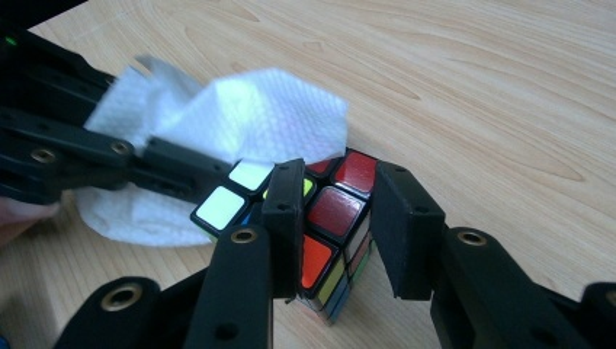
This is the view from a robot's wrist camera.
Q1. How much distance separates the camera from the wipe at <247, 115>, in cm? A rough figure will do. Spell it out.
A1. Thirteen centimetres

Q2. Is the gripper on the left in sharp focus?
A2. No, it's somewhat blurry.

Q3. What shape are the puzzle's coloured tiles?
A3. Square with rounded corners

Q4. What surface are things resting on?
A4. They are on a light tabletop with a wood-grain pattern.

